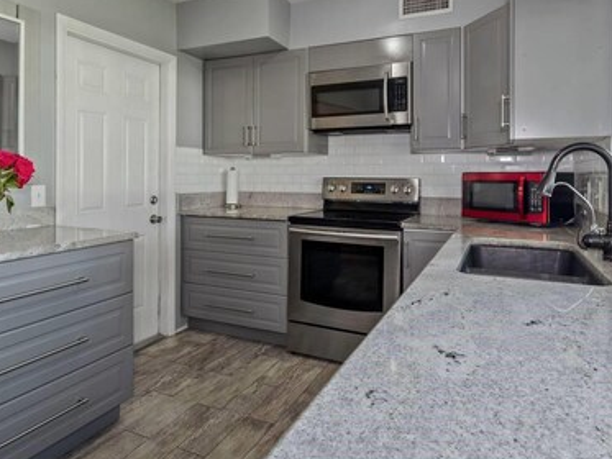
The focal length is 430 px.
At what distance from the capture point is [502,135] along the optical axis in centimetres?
215

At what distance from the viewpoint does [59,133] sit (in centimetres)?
239

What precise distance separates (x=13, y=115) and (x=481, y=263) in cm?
233

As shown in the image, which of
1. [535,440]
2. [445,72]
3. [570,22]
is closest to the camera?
[535,440]

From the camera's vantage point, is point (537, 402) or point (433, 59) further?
point (433, 59)

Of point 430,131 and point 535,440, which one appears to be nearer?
point 535,440

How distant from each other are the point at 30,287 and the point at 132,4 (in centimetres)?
200

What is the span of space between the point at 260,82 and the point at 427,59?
1.25 meters

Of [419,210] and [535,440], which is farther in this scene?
[419,210]

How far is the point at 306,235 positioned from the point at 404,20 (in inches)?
61.6

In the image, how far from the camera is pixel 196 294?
323 centimetres

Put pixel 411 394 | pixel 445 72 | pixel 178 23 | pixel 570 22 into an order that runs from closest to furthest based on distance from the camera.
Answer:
pixel 411 394, pixel 570 22, pixel 445 72, pixel 178 23

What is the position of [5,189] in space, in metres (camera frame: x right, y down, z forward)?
(-1.28, -0.19, 1.90)

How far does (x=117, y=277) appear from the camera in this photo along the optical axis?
6.74ft

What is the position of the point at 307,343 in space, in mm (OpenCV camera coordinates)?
(27, 704, 2843)

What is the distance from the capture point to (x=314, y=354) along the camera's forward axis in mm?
2838

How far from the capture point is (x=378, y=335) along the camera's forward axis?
80cm

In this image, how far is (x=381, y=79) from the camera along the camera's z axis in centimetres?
270

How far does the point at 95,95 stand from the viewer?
8.71ft

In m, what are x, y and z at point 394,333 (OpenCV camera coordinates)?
(0.17, 0.19, 0.81)

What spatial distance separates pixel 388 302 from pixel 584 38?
1.68 meters

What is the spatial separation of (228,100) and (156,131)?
59 cm

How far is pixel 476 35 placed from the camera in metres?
2.32
